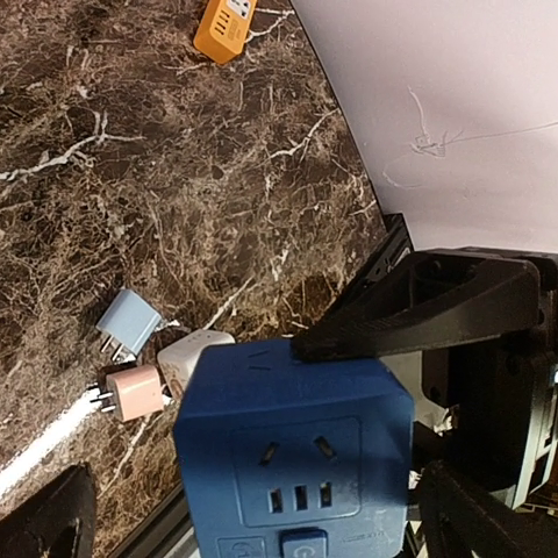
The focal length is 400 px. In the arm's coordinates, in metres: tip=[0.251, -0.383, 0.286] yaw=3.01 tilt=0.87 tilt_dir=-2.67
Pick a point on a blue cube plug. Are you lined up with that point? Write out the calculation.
Blue cube plug: at (292, 446)
Spot straight below the gripper: (262, 491)
Offset right in the picture: about 0.003 m
Offset up in the picture: about 0.014 m
Picture right, in the arm's axes = (cos(yaw), sin(yaw)) = (cos(3.01), sin(3.01)) = (-0.991, 0.131)
Picture up, in the arm's axes = (-sin(yaw), cos(yaw)) = (-0.131, -0.991)
Move = offset right * picture right + offset up * picture up = 0.003 * (-0.991, 0.131) + 0.014 * (-0.131, -0.991) = (-0.005, -0.013) m
Goal = tip + move = (0.251, -0.383) + (-0.005, -0.013) = (0.246, -0.396) m
Length of the move = sqrt((-0.005)^2 + (-0.013)^2) = 0.014 m
Lined up (within 0.02 m)? 0.014 < 0.02, so yes
